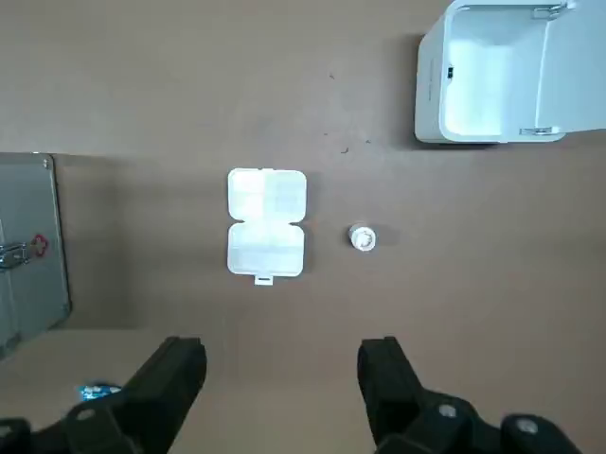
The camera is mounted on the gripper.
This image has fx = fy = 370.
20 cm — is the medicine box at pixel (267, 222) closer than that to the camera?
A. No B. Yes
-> A.
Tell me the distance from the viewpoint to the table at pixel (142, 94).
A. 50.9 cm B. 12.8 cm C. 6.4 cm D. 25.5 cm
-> A.
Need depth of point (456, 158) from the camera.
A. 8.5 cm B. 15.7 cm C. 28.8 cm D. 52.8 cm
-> D.
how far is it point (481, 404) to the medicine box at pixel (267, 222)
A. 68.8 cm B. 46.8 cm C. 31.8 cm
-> B.
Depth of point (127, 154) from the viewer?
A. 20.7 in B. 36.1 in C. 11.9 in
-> A.
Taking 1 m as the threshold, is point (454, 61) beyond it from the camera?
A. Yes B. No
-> B.
